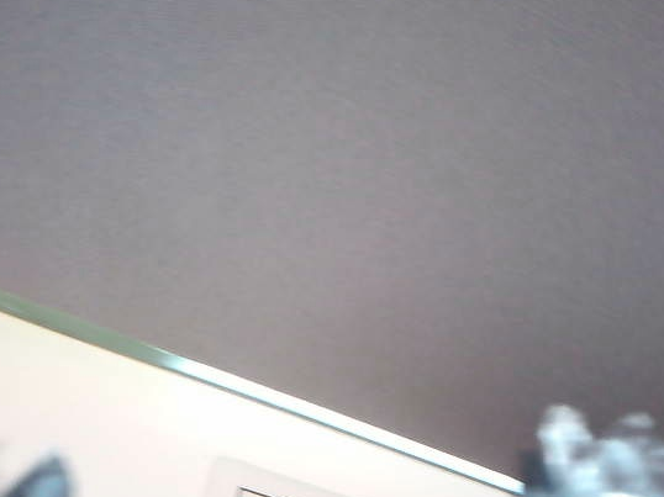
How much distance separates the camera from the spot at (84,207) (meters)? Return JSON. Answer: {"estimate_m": 0.256}
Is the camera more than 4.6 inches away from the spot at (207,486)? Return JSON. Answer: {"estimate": true}
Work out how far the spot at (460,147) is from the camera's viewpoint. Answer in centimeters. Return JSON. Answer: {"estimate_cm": 22.0}
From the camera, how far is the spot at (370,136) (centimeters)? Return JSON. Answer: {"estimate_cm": 22.1}
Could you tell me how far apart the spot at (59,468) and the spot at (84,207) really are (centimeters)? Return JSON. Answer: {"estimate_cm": 11.0}
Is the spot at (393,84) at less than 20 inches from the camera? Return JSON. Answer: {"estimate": true}
